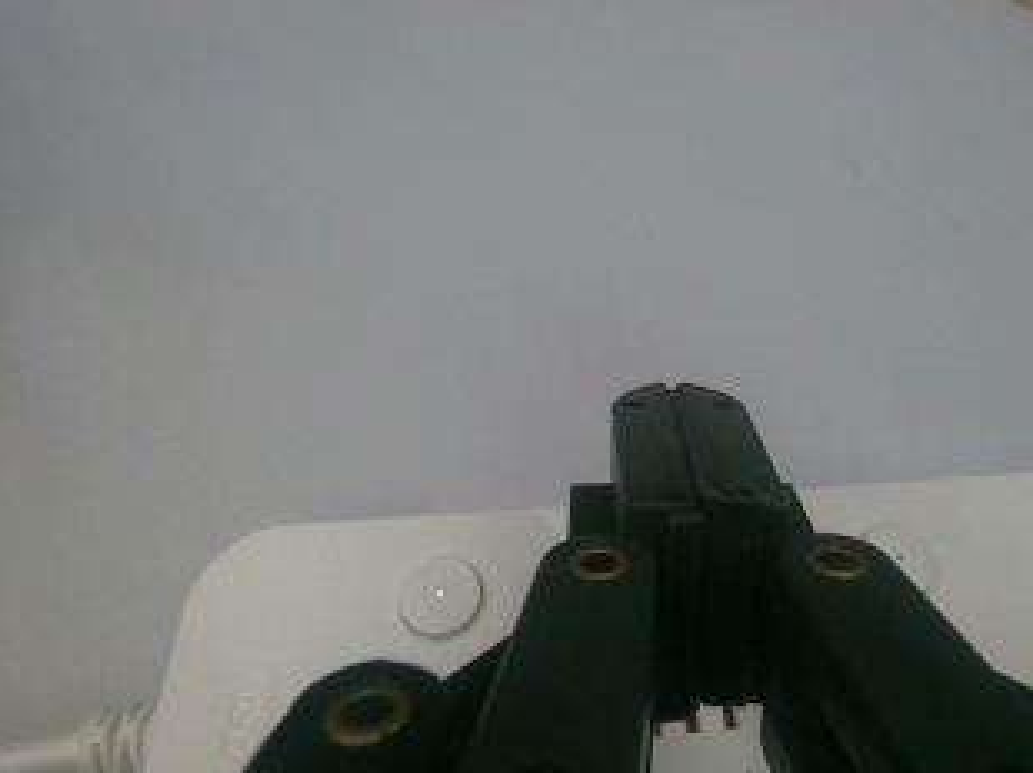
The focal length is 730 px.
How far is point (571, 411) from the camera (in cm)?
18.6
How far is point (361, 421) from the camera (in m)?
0.184
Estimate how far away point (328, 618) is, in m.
0.126
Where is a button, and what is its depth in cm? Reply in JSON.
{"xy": [438, 598], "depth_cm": 12.6}
